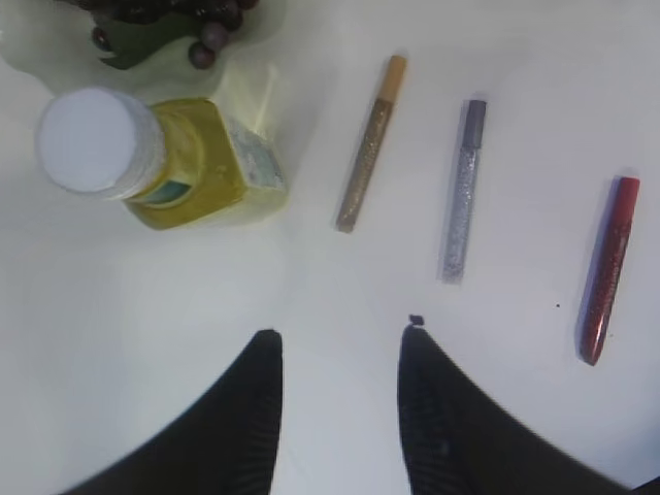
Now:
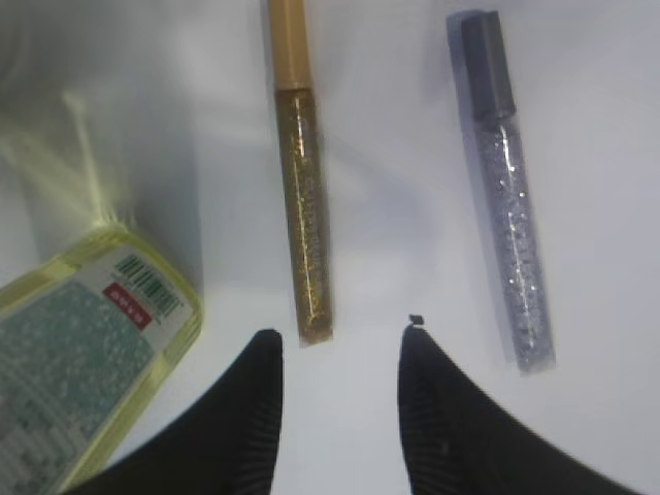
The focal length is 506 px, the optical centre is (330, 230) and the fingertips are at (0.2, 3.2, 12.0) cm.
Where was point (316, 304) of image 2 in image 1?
[352, 208]
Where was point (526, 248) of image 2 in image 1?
[465, 212]
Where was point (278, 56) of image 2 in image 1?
[385, 84]
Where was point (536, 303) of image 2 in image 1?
[462, 244]
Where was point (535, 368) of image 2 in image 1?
[450, 280]
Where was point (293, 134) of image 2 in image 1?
[377, 120]
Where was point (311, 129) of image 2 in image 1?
[386, 121]
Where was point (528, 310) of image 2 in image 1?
[457, 245]
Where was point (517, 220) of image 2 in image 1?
[465, 197]
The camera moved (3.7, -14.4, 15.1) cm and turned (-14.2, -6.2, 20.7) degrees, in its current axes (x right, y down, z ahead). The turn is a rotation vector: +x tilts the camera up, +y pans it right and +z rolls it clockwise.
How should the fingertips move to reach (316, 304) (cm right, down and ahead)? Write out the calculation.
Match in image 1: (352, 208)
Lens distortion: small
With the camera's turn undone = (352, 208) rotated by (14.2, 6.2, -20.7) degrees = (375, 63)
Shift in y = 63 − 304 = -241 px
Pixels from centre = 63 − 230 = -167 px
Depth = (focal length × move down − pixels from centre × move ahead) ÷ shift = (506 × (-14.4) − (-167) × 15.1) ÷ (-241) = (-7286.4 − (-2521.7)) ÷ (-241) = -4764.7 ÷ (-241) = 19.8 cm
Right of the camera = (x − centre x) × depth ÷ focal length = (316 − 330) × 19.8 ÷ 506 = -0.5 cm
Down from the camera = (y − centre y) × depth ÷ focal length = (304 − 230) × 19.8 ÷ 506 = 2.9 cm
Offset = (right, down, depth) − fingertips = (-0.5, 2.9, 19.8) − (0.2, 3.2, 12.0) = (-0.7, -0.3, 7.8) cm
Between the fingers? no
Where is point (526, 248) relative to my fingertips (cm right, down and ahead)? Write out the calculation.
Match in image 1: (465, 212)
Lens distortion: small
With the camera's turn undone = (465, 212) rotated by (14.2, 6.2, -20.7) degrees = (493, 20)
Shift in y = 20 − 248 = -228 px
Pixels from centre = 20 − 230 = -210 px
Depth = (focal length × move down − pixels from centre × move ahead) ÷ shift = (506 × (-14.4) − (-210) × 15.1) ÷ (-228) = (-7286.4 − (-3171)) ÷ (-228) = -4115.4 ÷ (-228) = 18.0 cm
Right of the camera = (x − centre x) × depth ÷ focal length = (526 − 330) × 18.0 ÷ 506 = 7.0 cm
Down from the camera = (y − centre y) × depth ÷ focal length = (248 − 230) × 18.0 ÷ 506 = 0.6 cm
Offset = (right, down, depth) − fingertips = (7.0, 0.6, 18.0) − (0.2, 3.2, 12.0) = (6.8, -2.6, 6.0) cm
Between the fingers? no
